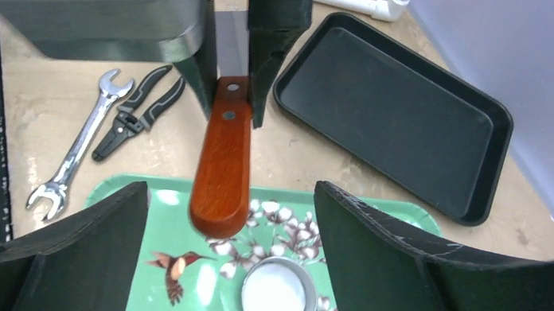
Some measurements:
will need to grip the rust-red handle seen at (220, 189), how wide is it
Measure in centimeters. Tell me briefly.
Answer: The rust-red handle seen at (220, 189) measures 2.4 centimeters across.
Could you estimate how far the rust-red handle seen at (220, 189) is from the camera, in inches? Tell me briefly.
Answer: The z-distance from the camera to the rust-red handle seen at (220, 189) is 5.9 inches.
